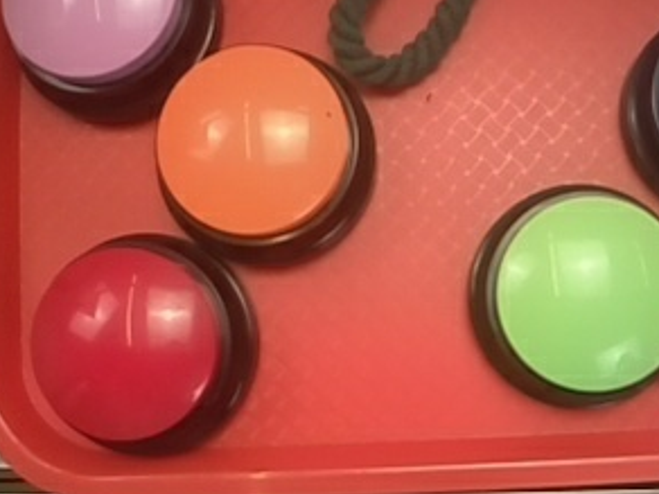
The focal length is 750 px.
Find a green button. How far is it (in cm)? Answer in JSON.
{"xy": [592, 292], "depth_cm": 26.9}
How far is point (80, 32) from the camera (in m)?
0.28
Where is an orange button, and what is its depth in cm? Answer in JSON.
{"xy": [260, 145], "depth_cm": 27.3}
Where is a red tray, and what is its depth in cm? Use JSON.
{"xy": [432, 440], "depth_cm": 29.4}
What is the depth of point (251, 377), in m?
0.29
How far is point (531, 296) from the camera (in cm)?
27.1
